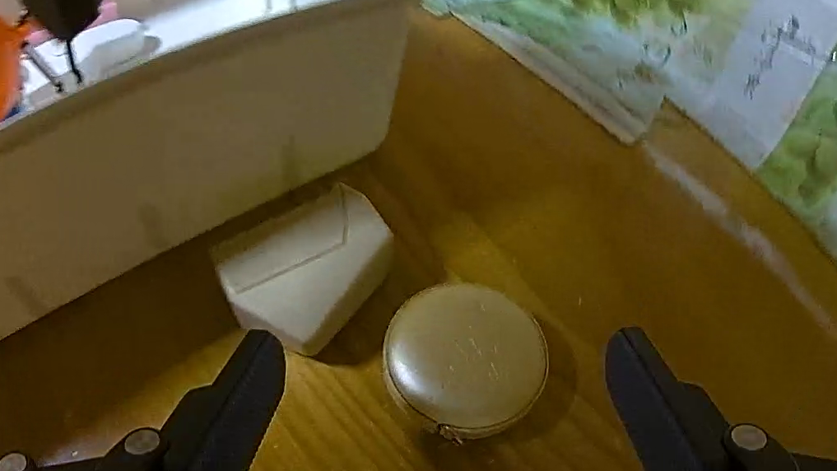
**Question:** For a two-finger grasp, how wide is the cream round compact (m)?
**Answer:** ~0.052m.

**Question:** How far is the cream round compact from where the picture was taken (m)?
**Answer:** ~0.154m.

